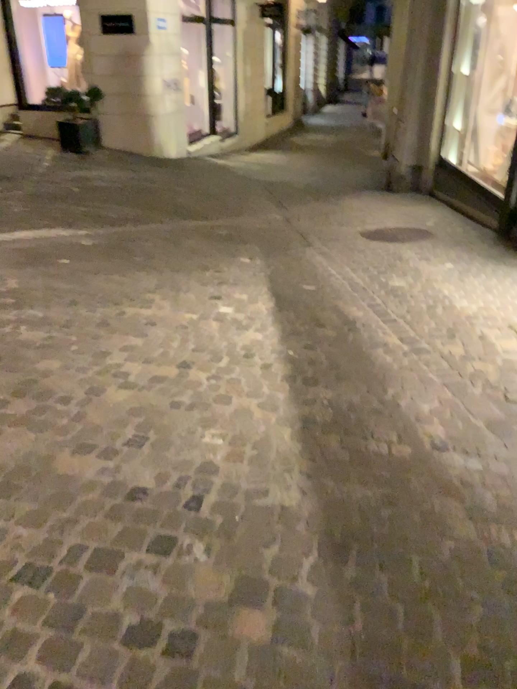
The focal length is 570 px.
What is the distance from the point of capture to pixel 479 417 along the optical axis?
100 inches

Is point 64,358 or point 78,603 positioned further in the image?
point 64,358

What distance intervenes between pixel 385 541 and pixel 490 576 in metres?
0.30

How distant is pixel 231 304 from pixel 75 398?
1.53 metres

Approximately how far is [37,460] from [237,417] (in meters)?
0.82

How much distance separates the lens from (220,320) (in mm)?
3598

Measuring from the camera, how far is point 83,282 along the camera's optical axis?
4.26m

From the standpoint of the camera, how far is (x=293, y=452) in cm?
223

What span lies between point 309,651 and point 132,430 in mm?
1212

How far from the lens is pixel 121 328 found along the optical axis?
3.41 metres

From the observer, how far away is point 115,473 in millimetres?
2061

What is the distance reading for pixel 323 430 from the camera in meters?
2.40

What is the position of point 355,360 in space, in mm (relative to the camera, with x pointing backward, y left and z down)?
(-3094, -530, 128)

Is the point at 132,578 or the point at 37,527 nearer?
the point at 132,578

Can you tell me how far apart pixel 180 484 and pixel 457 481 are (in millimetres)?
997

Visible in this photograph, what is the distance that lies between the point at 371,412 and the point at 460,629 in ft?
3.86

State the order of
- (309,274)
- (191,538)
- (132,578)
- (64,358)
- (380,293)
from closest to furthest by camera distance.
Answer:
1. (132,578)
2. (191,538)
3. (64,358)
4. (380,293)
5. (309,274)

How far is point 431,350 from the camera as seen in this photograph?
325 centimetres

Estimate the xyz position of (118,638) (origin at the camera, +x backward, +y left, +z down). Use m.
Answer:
(-1.41, 0.34, 0.74)

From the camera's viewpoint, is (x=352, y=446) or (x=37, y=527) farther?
(x=352, y=446)

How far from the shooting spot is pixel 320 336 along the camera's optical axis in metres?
3.41

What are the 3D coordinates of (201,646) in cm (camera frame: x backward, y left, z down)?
(-139, 14, 75)

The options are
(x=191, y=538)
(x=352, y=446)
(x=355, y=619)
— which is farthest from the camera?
(x=352, y=446)
